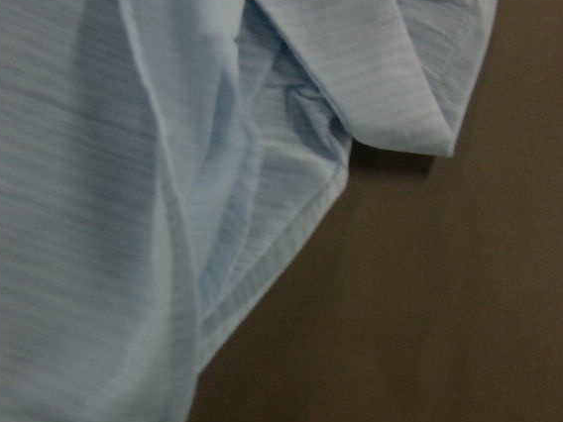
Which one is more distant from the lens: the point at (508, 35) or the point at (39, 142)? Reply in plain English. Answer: The point at (508, 35), by depth.
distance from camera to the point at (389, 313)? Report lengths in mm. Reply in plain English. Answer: Approximately 168 mm.
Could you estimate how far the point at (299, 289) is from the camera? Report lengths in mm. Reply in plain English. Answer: Estimated at 162 mm.
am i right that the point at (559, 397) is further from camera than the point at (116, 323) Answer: Yep.
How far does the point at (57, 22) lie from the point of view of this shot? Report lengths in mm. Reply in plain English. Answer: It's about 154 mm away.
